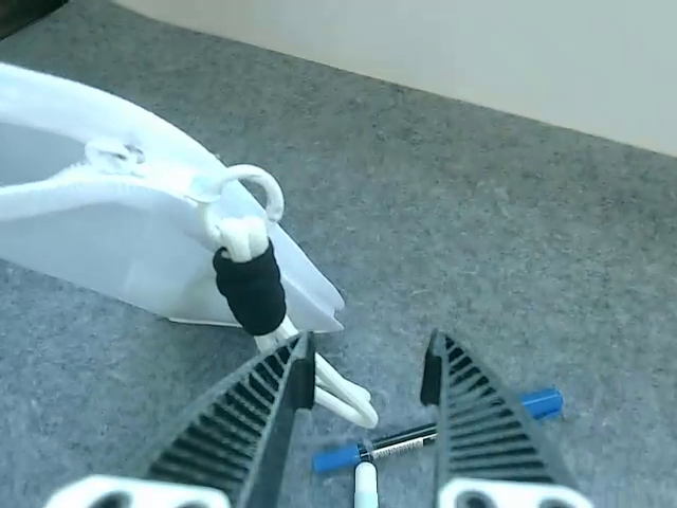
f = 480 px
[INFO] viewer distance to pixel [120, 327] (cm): 32.0
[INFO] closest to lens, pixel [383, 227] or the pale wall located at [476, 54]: pixel [383, 227]
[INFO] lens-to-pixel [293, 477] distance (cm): 25.5
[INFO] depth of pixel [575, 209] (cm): 36.1
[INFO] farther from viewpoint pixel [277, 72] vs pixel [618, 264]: pixel [277, 72]
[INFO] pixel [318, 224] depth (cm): 36.5
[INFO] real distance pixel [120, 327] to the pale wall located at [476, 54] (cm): 35.8
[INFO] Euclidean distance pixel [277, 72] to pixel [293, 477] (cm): 38.8
